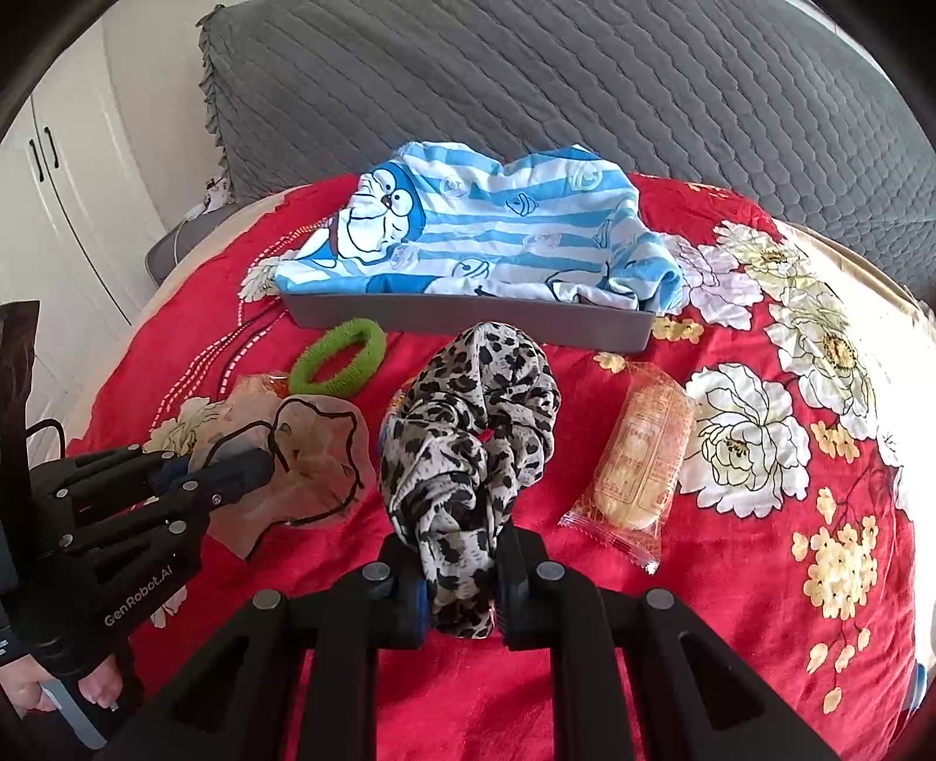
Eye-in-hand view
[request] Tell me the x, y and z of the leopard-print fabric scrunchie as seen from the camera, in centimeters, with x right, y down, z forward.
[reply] (-0.3, 1.8, 8.8)
